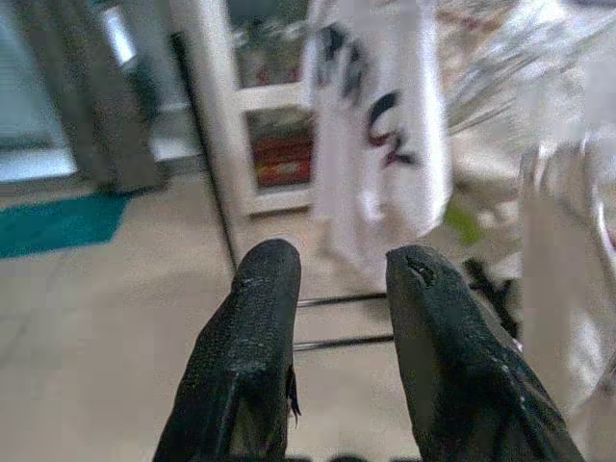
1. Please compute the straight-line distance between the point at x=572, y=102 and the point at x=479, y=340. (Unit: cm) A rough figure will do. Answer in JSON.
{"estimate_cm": 60}
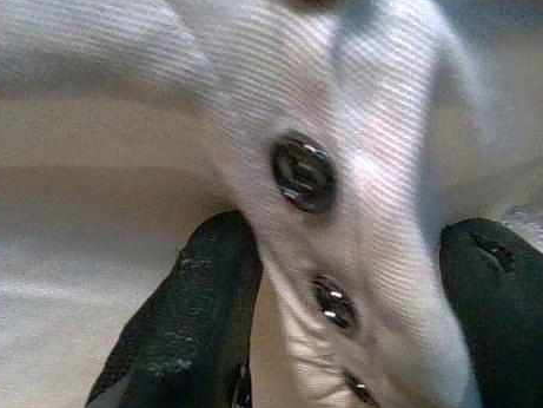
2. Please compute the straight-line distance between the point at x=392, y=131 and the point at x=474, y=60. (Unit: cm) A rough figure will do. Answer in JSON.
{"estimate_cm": 2}
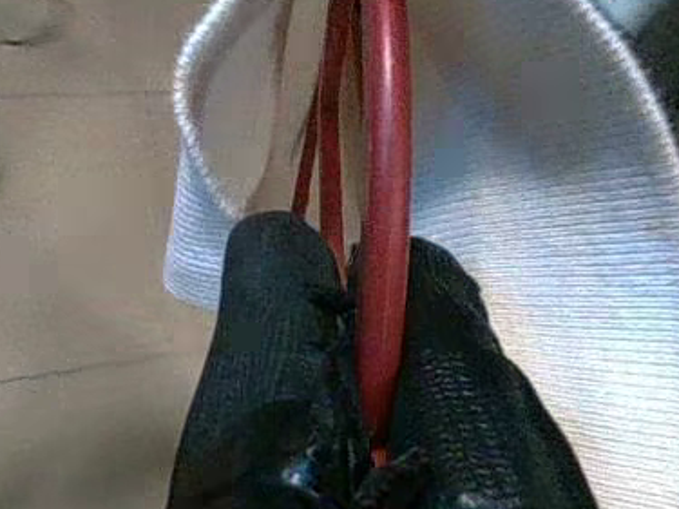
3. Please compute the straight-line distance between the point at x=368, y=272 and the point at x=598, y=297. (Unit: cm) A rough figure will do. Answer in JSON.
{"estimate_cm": 6}
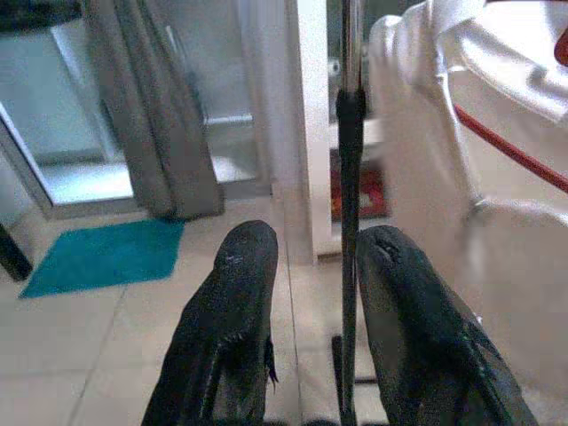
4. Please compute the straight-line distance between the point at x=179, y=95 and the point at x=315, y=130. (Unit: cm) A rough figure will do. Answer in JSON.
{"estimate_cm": 44}
